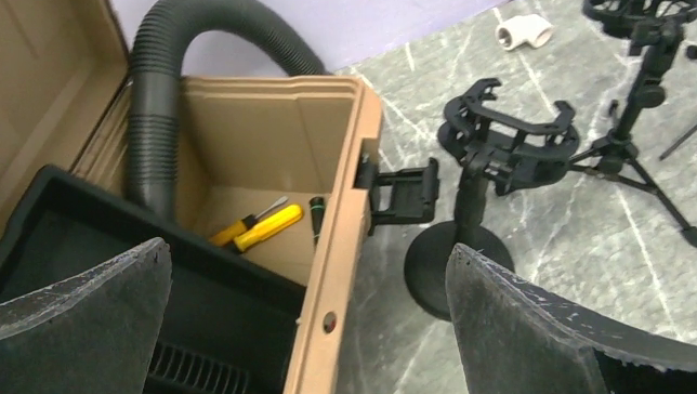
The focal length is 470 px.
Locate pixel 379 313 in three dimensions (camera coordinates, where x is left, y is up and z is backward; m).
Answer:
(-0.030, -0.117, -0.474)

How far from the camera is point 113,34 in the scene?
15.81 inches

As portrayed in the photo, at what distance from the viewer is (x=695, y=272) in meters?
0.460

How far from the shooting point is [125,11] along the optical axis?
20.05 inches

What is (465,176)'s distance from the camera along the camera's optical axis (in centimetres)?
34.5

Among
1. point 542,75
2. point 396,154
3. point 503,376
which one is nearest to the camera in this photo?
point 503,376

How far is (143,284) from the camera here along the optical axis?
122 millimetres

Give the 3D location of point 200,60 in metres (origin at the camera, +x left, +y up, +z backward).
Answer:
(0.189, 0.175, -0.587)

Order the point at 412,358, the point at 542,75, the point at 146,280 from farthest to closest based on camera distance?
the point at 542,75, the point at 412,358, the point at 146,280

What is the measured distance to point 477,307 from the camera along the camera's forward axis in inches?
4.67

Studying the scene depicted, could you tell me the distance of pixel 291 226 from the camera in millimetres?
537

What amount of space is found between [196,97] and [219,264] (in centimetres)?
16.8

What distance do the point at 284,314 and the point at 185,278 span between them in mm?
105

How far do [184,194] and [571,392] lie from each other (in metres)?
0.477

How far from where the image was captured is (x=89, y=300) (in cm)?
9.4

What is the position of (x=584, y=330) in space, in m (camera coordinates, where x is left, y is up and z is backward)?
(-0.040, -0.023, -0.081)

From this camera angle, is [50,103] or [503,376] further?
[50,103]

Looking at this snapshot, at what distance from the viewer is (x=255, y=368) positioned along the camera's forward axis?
0.425 metres

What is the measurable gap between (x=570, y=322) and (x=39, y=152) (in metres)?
0.394

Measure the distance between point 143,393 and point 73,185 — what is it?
0.166 meters

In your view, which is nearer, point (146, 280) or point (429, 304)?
point (146, 280)

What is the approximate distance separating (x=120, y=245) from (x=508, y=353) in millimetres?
360

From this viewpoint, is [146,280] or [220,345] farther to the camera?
[220,345]
